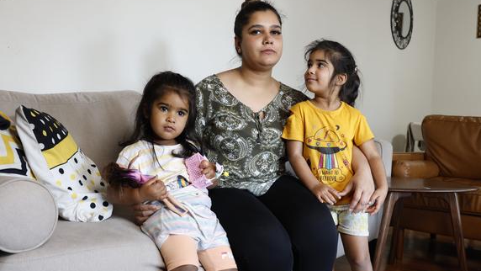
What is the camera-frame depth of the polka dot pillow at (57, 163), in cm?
131.2
